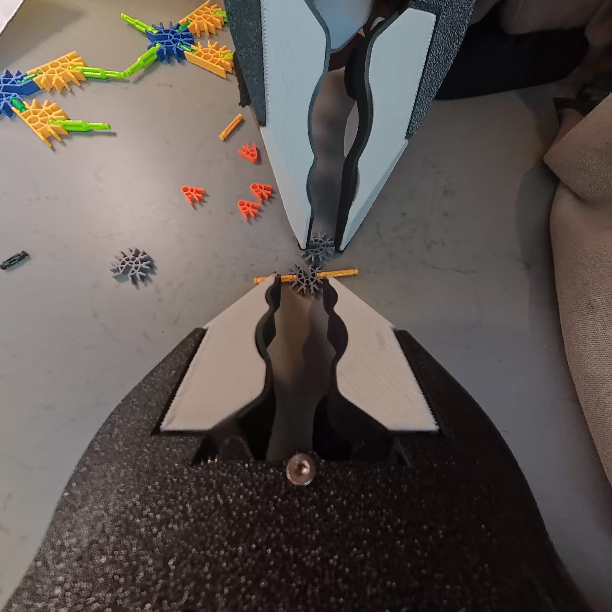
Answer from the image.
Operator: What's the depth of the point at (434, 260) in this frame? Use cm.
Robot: about 17 cm
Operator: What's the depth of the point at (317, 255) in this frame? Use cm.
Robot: about 16 cm
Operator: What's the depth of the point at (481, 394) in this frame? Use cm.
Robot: about 15 cm
